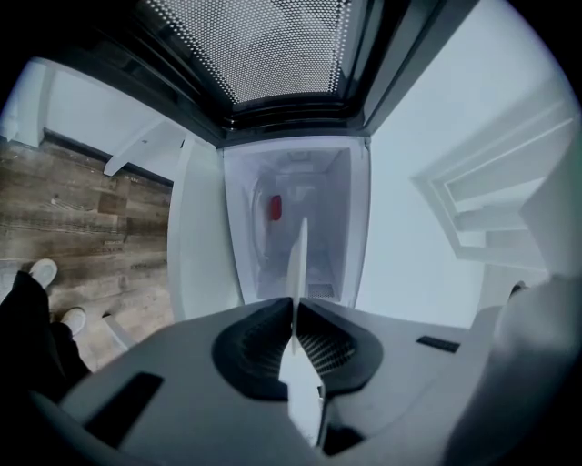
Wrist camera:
how far the surface at (212, 251) from the surface at (172, 242)
Report lengths in millimetres. Reply in plain English.
Roughly 65mm.
is the surface at (172, 242) behind the surface at (212, 251) depth-wise
Nope
What is the depth value of the surface at (343, 276) in millimetres? Reply in plain English.
228mm, roughly.
How far into the scene is the surface at (408, 146), counting from the camera in millimetres? Reply in plain English.
417mm or so.
How much distance separates the camera from the surface at (263, 308) in millimetres? Reply in plain English.
Its depth is about 82mm.
For this image, determine the depth of the surface at (391, 228). Report lengths in millimetres. Reply in plain English.
I'd say 569mm.
Distance from the surface at (263, 308) to the surface at (343, 276) in millimetres? Reply in plain English.
Roughly 184mm.
I'd like the distance from the camera to the surface at (239, 258). Report lengths in millimetres. Reply in plain English.
Roughly 235mm.
